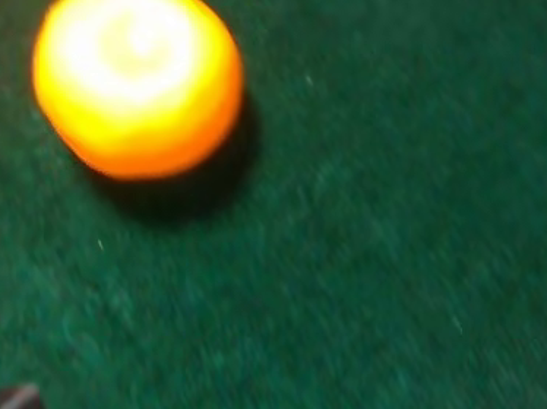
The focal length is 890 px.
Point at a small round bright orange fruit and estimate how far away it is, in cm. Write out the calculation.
Pixel: (138, 69)
Edge pixels: (67, 144), (206, 5)
Apparent span = √((206 - 67)² + (144 - 5)²) = 197 px
Physical span ≈ 7.3 cm
Distance from the camera = focal length · physical span / apparent span = 890 · 7.3 / 197 = 33.0 cm
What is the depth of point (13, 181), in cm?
35.8
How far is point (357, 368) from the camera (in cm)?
35.5
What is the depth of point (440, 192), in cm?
37.5
